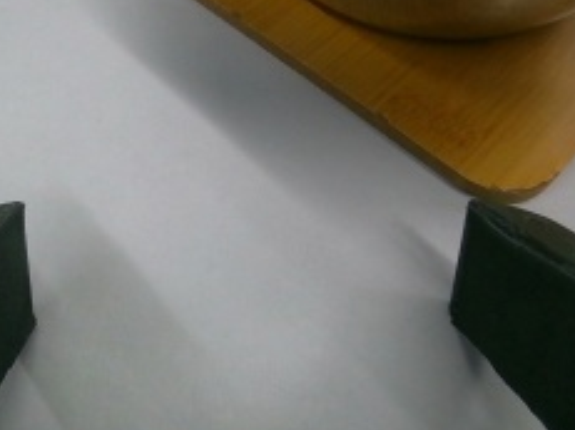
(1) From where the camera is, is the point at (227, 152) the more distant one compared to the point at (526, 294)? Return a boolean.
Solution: True
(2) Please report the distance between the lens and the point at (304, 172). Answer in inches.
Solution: Maybe 4.6 inches.
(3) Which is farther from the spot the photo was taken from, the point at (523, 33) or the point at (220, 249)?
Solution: The farther one is the point at (523, 33).
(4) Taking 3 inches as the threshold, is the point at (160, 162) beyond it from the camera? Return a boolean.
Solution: True
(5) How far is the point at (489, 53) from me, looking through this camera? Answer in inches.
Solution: Somewhere near 5.2 inches.
